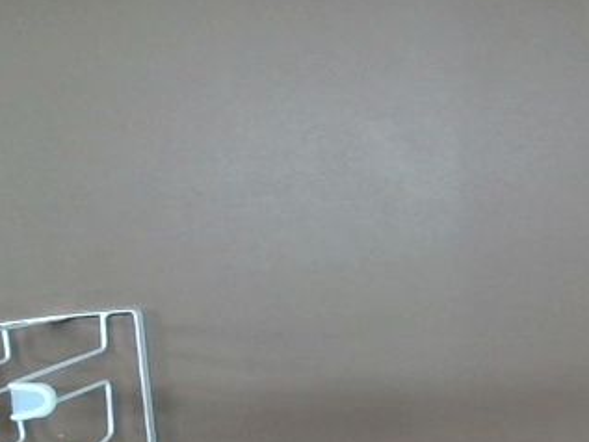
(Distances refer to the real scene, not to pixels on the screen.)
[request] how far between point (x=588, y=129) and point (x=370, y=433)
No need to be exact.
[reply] 29 centimeters
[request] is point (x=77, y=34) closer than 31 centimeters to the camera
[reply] No
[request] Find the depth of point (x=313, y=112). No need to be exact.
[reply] 56 centimeters
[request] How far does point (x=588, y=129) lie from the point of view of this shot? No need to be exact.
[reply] 54 centimeters
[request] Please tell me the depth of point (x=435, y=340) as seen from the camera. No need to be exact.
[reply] 54 centimeters
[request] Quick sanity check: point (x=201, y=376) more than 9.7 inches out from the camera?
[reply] Yes
